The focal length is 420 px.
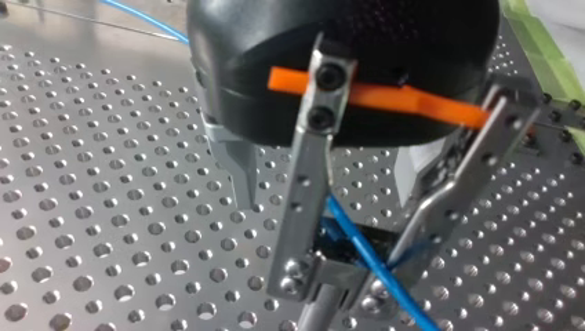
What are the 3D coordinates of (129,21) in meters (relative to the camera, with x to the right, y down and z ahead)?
(-0.152, -0.142, 0.380)

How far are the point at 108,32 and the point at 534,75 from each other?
0.42m

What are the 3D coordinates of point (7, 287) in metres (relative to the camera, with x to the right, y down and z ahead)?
(-0.134, 0.050, 0.194)

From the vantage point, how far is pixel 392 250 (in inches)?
3.29

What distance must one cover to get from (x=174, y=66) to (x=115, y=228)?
165 millimetres

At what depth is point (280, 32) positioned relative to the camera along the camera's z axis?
6.8 centimetres

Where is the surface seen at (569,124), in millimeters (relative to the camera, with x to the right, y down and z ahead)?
(248, -49, 383)

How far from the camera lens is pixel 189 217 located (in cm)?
23.9

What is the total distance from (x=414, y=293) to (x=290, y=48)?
0.629 ft

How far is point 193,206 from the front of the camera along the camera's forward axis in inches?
9.64

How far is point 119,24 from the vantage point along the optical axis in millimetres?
373

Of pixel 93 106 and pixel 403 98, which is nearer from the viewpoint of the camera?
pixel 403 98

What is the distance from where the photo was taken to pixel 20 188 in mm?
233

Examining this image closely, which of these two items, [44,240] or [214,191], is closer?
[44,240]

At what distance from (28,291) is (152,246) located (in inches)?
2.28

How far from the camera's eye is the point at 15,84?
293 mm

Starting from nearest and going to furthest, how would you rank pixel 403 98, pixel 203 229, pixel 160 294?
pixel 403 98 < pixel 160 294 < pixel 203 229

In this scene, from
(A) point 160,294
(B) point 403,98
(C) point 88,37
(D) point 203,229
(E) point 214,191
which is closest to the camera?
(B) point 403,98

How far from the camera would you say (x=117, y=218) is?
23.3 cm

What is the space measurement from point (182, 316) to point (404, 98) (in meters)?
0.17

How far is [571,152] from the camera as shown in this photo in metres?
0.35

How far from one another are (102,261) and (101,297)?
2.0 centimetres
